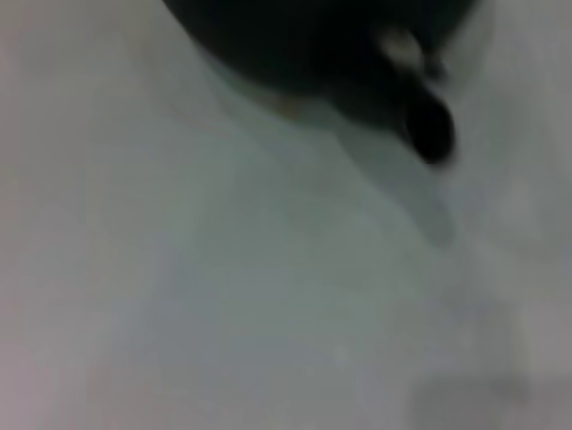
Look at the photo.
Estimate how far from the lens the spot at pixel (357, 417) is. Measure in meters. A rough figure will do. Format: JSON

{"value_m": 0.22}

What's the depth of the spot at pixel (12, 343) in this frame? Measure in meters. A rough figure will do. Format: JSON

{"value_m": 0.21}

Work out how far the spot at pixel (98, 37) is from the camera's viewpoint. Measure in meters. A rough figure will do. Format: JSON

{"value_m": 0.24}

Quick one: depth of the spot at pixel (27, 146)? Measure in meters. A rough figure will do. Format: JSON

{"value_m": 0.23}

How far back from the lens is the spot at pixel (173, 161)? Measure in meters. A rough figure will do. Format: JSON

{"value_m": 0.23}

